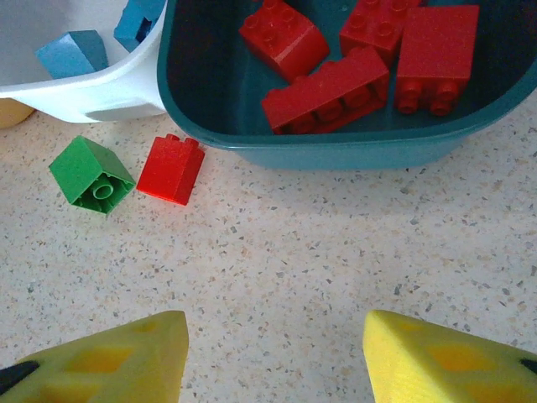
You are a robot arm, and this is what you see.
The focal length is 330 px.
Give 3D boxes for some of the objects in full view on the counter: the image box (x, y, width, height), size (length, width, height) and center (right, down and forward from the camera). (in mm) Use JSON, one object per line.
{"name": "green toy brick", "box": [50, 136, 86, 78], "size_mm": [36, 36, 32], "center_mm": [-119, -18, 226]}

